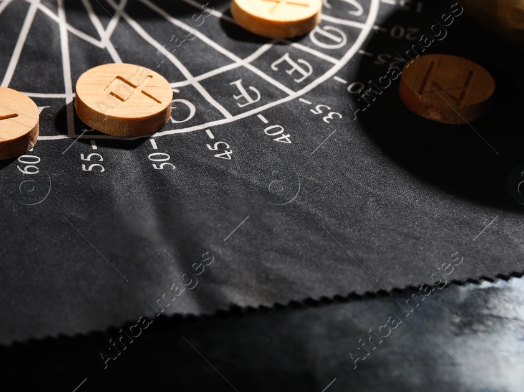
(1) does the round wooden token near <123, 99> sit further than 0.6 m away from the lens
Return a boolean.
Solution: False
